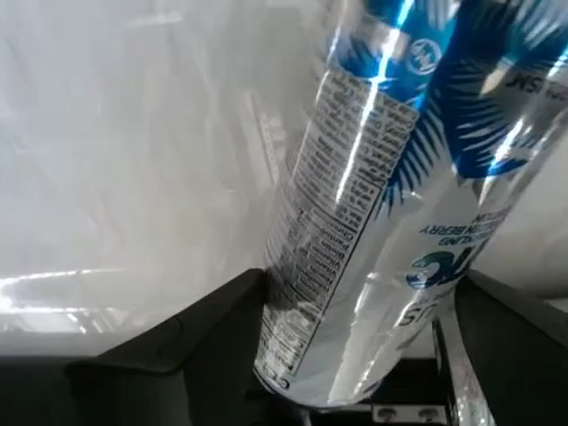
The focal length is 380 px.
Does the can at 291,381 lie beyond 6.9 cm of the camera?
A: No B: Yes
B

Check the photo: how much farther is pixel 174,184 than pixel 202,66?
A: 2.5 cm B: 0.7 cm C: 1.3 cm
A

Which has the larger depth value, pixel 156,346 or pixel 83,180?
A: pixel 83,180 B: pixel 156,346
A

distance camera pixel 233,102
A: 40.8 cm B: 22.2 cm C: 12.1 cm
C

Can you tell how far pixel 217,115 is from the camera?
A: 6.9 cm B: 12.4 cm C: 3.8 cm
B

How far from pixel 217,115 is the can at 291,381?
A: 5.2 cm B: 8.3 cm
B

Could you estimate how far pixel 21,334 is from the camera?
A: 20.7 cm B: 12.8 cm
A

